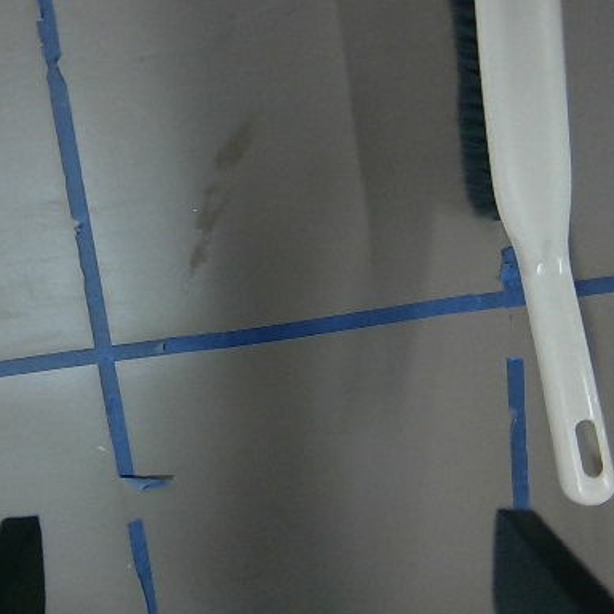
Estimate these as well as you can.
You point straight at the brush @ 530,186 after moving fourteen centimetres right and seven centimetres up.
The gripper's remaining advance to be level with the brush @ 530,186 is twenty-one centimetres.
